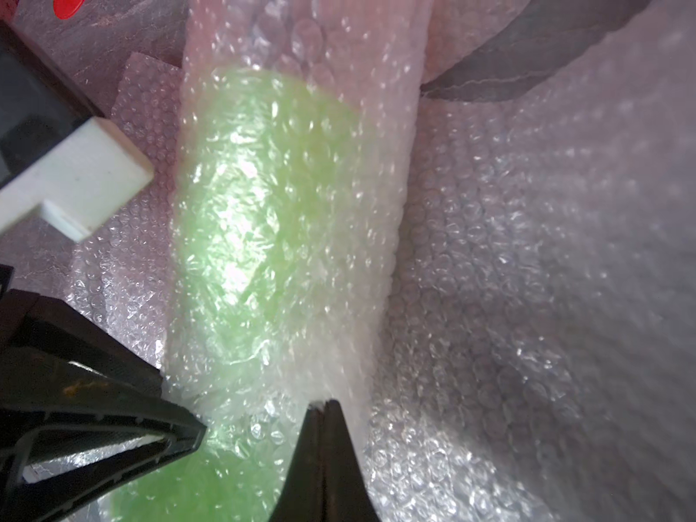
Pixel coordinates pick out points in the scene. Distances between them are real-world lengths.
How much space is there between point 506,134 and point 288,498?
0.545 ft

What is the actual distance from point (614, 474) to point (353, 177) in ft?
0.49

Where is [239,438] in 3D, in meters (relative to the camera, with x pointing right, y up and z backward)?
(-0.048, -0.072, -0.124)

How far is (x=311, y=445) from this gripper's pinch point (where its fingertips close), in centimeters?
2.2

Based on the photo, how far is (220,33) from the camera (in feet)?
0.28

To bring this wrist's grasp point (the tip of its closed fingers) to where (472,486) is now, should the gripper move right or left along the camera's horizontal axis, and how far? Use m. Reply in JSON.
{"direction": "right", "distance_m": 0.065}

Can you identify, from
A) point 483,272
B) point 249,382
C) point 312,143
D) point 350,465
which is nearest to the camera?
point 350,465

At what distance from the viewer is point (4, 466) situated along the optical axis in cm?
7.9

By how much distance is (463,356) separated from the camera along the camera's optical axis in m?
0.15

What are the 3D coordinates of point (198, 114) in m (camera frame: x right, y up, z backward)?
(-0.050, 0.046, -0.092)

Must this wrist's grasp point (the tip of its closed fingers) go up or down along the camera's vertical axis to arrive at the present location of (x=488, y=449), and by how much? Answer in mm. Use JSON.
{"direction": "down", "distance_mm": 31}

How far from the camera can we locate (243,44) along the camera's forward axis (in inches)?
3.35

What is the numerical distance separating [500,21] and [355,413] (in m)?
0.20

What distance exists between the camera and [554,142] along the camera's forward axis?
0.480ft

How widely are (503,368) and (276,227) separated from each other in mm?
120

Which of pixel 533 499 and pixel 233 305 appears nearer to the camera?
pixel 233 305

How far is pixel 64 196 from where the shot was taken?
7.4cm

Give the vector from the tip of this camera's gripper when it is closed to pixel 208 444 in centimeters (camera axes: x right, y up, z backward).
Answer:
(-5.3, -2.7, -3.0)

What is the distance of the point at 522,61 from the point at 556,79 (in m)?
0.02

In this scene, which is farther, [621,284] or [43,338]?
[621,284]

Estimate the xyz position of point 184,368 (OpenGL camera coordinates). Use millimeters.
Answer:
(-70, -43, -119)

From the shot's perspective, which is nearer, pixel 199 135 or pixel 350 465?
pixel 350 465

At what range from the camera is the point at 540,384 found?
0.14 meters

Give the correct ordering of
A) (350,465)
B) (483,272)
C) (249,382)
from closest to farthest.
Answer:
(350,465) → (249,382) → (483,272)

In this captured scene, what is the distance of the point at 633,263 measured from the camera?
13.3 centimetres

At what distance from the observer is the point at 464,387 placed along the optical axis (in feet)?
0.48

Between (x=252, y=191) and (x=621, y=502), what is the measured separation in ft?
0.59
